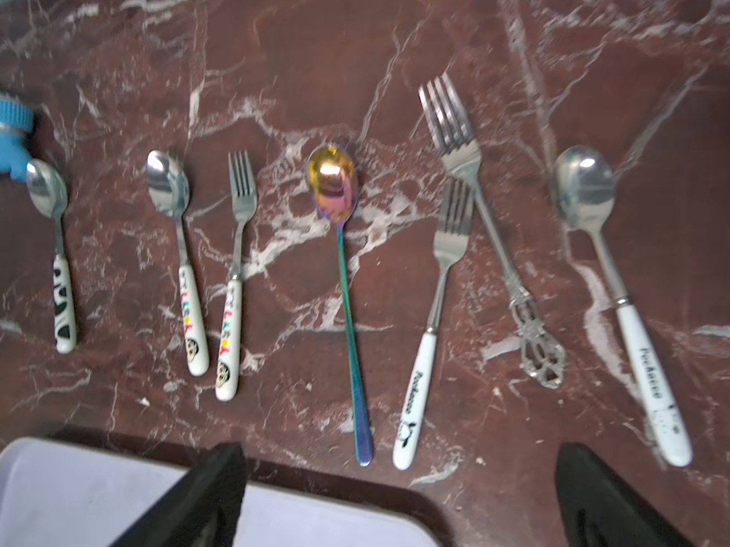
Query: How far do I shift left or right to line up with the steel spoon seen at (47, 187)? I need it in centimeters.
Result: Approximately 33.8 cm left.
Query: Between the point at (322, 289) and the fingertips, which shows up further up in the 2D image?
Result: The point at (322, 289) is further up in the 2D image.
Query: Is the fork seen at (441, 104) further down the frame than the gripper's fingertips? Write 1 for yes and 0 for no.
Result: 0.
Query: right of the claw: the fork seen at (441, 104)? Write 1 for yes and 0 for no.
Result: 1
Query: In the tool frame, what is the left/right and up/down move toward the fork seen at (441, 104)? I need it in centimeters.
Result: The gripper should go 3.1 cm right and 5.2 cm up.
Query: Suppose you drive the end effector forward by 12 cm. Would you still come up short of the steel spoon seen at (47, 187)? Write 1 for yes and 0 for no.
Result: 1
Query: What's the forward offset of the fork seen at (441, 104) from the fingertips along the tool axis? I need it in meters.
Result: Estimated 0.239 m.
